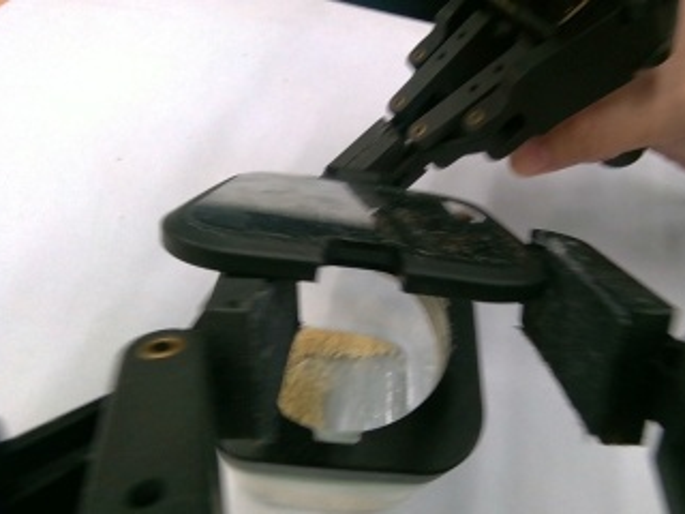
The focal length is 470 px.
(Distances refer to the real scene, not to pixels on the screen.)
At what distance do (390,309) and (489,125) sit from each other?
4.19 inches

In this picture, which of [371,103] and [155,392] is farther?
[371,103]

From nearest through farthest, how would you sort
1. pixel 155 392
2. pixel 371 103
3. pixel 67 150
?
1. pixel 155 392
2. pixel 67 150
3. pixel 371 103

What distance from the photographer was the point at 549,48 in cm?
13.5

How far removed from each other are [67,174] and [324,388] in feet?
0.599

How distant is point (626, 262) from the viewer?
0.807 ft

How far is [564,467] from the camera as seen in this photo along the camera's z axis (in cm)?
18.7

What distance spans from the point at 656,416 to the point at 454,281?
3.9 cm

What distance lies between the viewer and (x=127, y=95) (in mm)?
296

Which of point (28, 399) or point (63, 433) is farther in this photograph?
point (28, 399)

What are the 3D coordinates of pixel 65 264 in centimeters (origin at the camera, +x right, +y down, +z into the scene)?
(-13.1, 0.4, 22.6)

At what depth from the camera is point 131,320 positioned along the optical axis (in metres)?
0.212

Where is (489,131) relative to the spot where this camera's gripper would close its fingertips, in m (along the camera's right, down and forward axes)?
(0.031, -0.042, 0.034)

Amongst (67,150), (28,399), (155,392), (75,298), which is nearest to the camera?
(155,392)

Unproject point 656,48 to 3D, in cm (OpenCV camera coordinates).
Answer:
(9.3, -6.2, 13.2)

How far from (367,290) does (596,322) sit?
155 millimetres

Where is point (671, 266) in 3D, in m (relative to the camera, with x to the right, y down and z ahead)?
(0.182, 0.005, 0.247)

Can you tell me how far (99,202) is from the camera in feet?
0.813

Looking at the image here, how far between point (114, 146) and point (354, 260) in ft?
0.772

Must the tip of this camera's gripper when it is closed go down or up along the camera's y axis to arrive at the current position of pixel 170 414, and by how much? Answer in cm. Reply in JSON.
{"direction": "down", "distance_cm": 1.8}

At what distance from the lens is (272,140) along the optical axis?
28.2cm

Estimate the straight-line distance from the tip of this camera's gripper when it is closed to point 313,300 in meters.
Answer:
0.118

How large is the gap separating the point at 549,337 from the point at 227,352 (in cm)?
6.2

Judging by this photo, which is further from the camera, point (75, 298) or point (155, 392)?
point (75, 298)

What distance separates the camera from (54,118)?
0.280 meters

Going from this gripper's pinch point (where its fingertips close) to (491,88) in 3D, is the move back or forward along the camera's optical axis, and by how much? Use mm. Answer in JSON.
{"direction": "forward", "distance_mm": 36}

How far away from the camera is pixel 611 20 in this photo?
127mm
